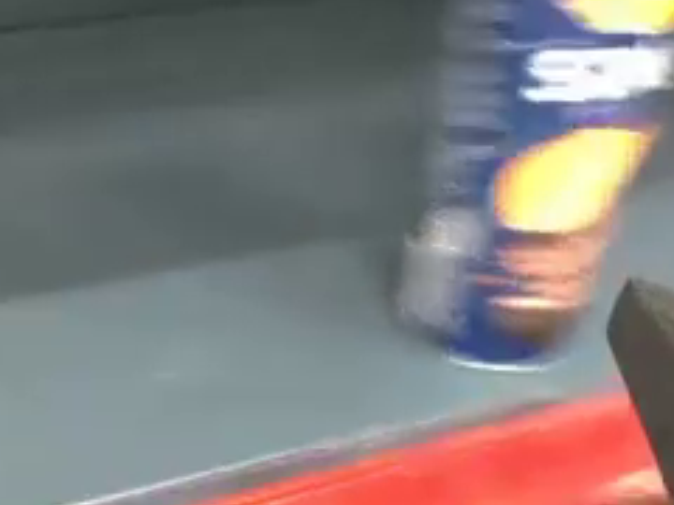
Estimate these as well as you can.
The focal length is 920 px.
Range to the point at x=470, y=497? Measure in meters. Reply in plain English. The depth of the point at x=470, y=497 is 0.349 m.
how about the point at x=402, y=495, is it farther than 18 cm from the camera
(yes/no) yes
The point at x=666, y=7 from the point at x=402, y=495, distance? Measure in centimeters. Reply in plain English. From the point at x=666, y=7 to the point at x=402, y=495 it is 17.7 cm.
